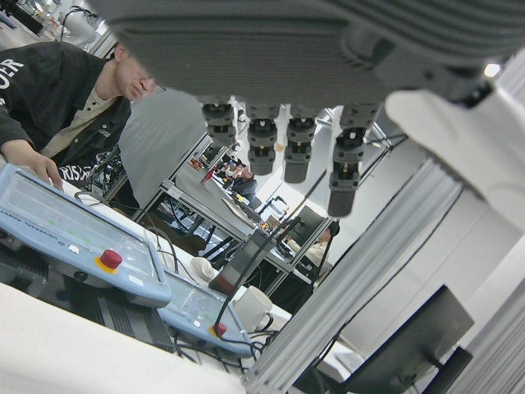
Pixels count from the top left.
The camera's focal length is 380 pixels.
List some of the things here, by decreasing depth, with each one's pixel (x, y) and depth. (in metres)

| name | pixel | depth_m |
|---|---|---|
| white mug | [253, 305] | 0.992 |
| black computer monitor | [418, 345] | 0.888 |
| aluminum profile post | [422, 203] | 0.518 |

